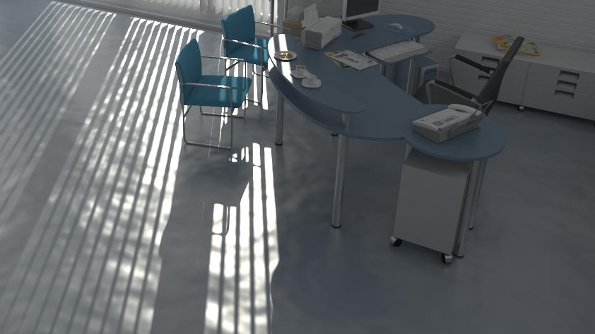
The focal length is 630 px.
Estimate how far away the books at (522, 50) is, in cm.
547.4
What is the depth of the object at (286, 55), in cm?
432.8
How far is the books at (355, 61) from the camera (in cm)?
460.9
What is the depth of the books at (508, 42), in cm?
548.7
